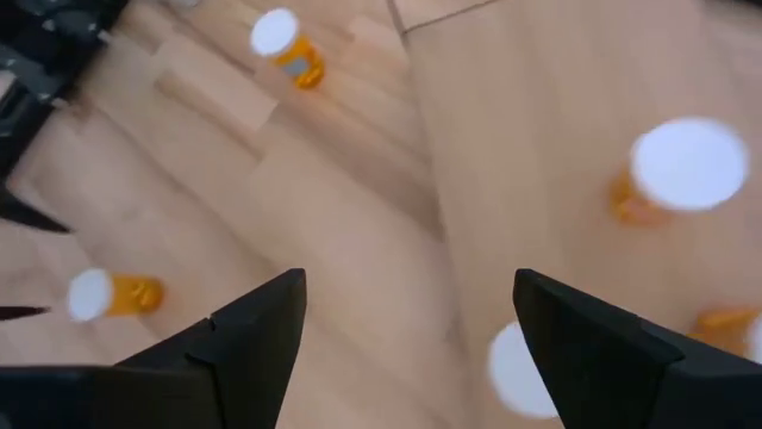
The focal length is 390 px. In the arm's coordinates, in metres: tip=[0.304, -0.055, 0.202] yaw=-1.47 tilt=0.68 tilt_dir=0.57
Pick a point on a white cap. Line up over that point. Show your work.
White cap: at (688, 168)
Where the gripper would land: (477, 298)
Error right in the image ≈ 0.108 m
Error up in the image ≈ 0.057 m
Image right, in the arm's axes = (cos(yaw), sin(yaw)) = (cos(-1.47), sin(-1.47)) = (0.101, -0.995)
Image up, in the arm's axes = (-sin(yaw), cos(yaw)) = (0.995, 0.101)
Move = error right · image right + error up · image up = 0.108 · (0.101, -0.995) + 0.057 · (0.995, 0.101) = (0.068, -0.102) m
New position = tip + move = (0.304, -0.055) + (0.068, -0.102) = (0.372, -0.157) m
Distance to move = √(0.068² + (-0.102)²) = 0.123 m
Lined up before moving (within 0.02 m)? 0.123 ≥ 0.02, so no
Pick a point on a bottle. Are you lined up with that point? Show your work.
Bottle: at (281, 43)
Where the gripper would land: (477, 298)
Error right in the image ≈ -0.150 m
Error up in the image ≈ 0.216 m
Image right, in the arm's axes = (cos(yaw), sin(yaw)) = (cos(-1.47), sin(-1.47)) = (0.101, -0.995)
Image up, in the arm's axes = (-sin(yaw), cos(yaw)) = (0.995, 0.101)
Move = error right · image right + error up · image up = -0.150 · (0.101, -0.995) + 0.216 · (0.995, 0.101) = (0.200, 0.171) m
New position = tip + move = (0.304, -0.055) + (0.200, 0.171) = (0.504, 0.116) m
Distance to move = √(0.200² + 0.171²) = 0.263 m
Lined up (within 0.02 m)? 0.263 ≥ 0.02, so no
